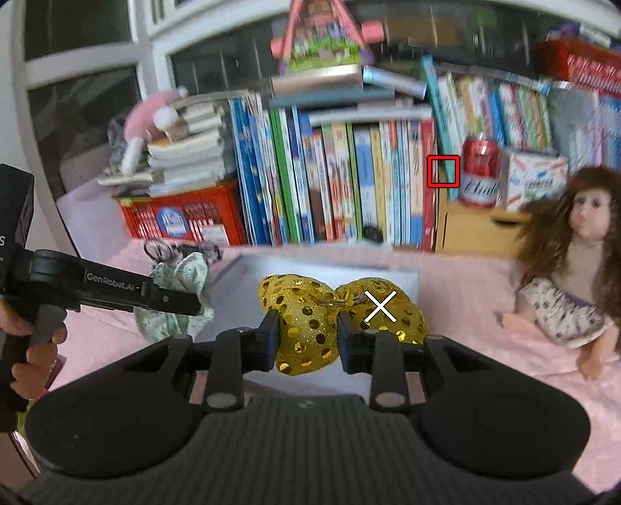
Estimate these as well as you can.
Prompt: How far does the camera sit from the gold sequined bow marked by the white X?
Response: The distance from the camera to the gold sequined bow marked by the white X is 15.4cm.

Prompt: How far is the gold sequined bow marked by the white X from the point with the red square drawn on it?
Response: Measured in 3D, the distance from the gold sequined bow marked by the white X to the point with the red square drawn on it is 38.2cm.

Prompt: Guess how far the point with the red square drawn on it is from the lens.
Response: The camera depth at the point with the red square drawn on it is 44.3cm.

